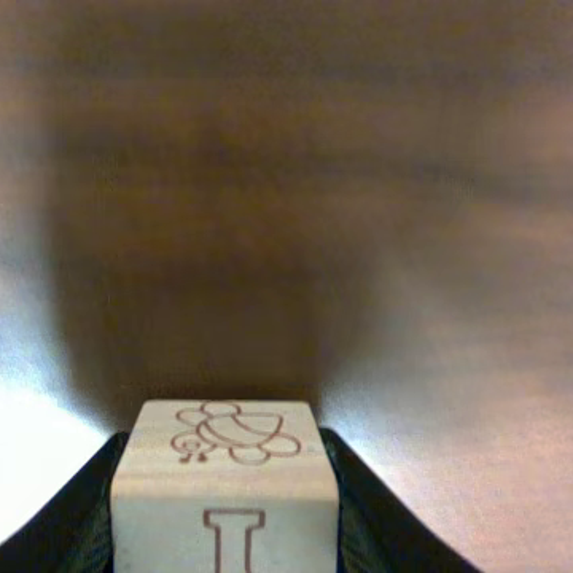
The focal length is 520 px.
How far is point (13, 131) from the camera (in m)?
0.084
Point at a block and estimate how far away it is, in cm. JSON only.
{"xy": [225, 498], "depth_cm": 7.2}
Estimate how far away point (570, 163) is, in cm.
8.6
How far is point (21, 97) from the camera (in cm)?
8.2
